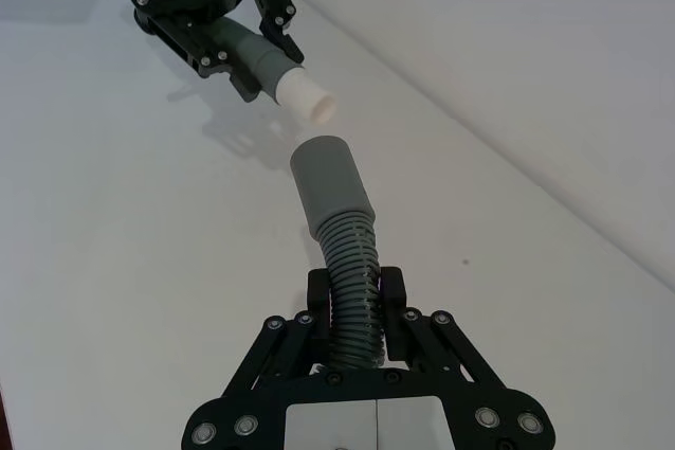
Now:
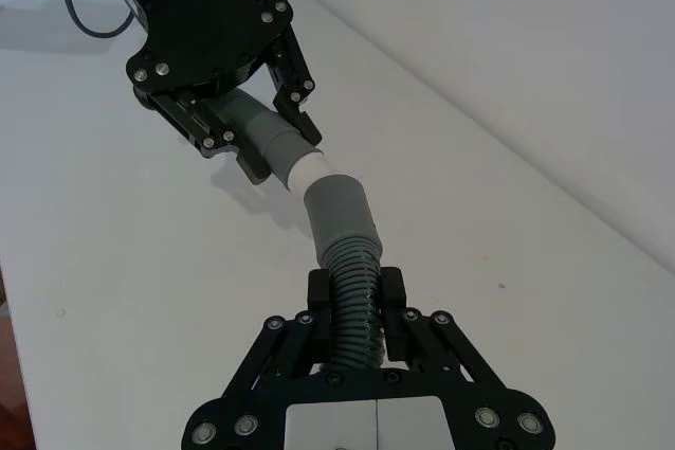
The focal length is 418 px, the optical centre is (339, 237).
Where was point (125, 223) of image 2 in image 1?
[101, 202]
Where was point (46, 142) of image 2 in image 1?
[20, 123]
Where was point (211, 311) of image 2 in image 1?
[185, 284]
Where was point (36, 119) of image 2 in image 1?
[10, 100]
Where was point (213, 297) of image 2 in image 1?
[187, 270]
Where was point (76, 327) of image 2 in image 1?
[52, 299]
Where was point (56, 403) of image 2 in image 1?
[32, 369]
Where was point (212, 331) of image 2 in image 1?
[186, 303]
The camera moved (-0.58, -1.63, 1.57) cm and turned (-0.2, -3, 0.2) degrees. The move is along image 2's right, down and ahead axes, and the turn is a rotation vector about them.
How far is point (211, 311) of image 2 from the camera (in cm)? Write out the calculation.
Match in image 1: (185, 284)
Lens distortion: small
Without the rotation = (185, 284) rotated by (0.2, 3, -0.2) degrees = (210, 282)
Shift in y = 282 - 311 = -29 px
Pixels from centre = 282 - 237 = 45 px
Depth = (focal length * move down - pixels from centre * move ahead) / shift = (418 * (-1.63) - 45 * 1.57) / (-29) = (-681.34 - 70.65) / (-29) = -751.99 / (-29) = 25.9 cm
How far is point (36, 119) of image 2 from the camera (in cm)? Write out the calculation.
Match in image 1: (10, 100)
Lens distortion: small
Without the rotation = (10, 100) rotated by (0.2, 3, -0.2) degrees = (43, 105)
Shift in y = 105 - 119 = -14 px
Pixels from centre = 105 - 237 = -132 px
Depth = (focal length * move down - pixels from centre * move ahead) / shift = (418 * (-1.63) - (-132) * 1.57) / (-14) = (-681.34 - (-207.24)) / (-14) = -474.1 / (-14) = 33.9 cm
